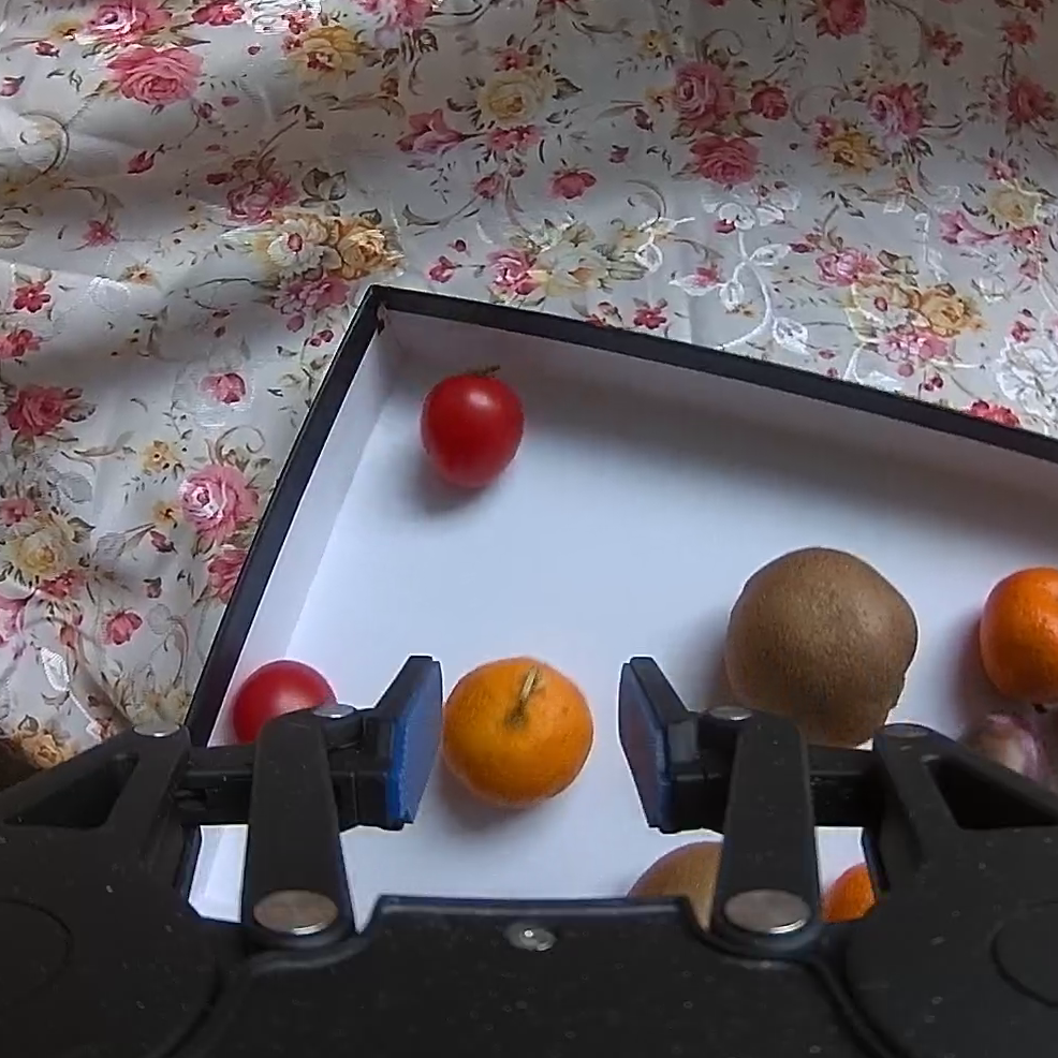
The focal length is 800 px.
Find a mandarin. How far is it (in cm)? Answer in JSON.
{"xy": [517, 726], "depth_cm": 20.4}
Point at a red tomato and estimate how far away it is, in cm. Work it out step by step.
Location: (470, 416)
Edge pixels: (472, 375), (472, 487)
Size in the image = 487 − 375 = 112 px
Physical size ≈ 3.5 cm
Depth = focal length × physical size ÷ size in the image = 800 × 3.5 ÷ 112 = 25.0 cm
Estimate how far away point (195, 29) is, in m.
0.21
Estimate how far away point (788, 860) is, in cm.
6.7
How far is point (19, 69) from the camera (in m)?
0.19
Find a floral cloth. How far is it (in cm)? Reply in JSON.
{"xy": [988, 102], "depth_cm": 29.8}
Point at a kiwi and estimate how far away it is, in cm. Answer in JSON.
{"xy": [822, 640], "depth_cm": 19.6}
